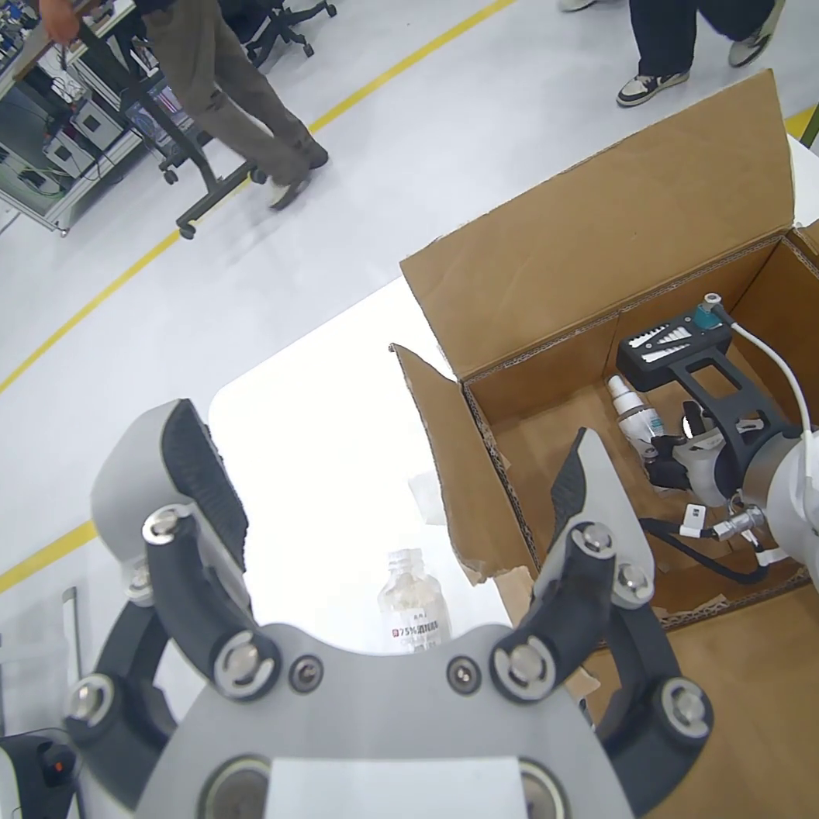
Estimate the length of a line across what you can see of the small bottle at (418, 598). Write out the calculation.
Actual size: about 8.1 cm
Endpoints: (379, 605), (442, 594)
Size in pixels = sqrt((442 - 379)^2 + (605 - 594)^2) = 64 px
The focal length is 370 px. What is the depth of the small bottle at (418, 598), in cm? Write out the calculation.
Depth = focal length * actual size / size in pixels = 370 * 8.1 / 64 = 46.8 cm
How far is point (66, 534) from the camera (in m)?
1.688
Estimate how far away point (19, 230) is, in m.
3.285
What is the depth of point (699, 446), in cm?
27.2
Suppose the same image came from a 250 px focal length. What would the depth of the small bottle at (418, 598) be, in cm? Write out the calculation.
Depth = focal length * actual size / size in pixels = 250 * 8.1 / 64 = 31.6 cm
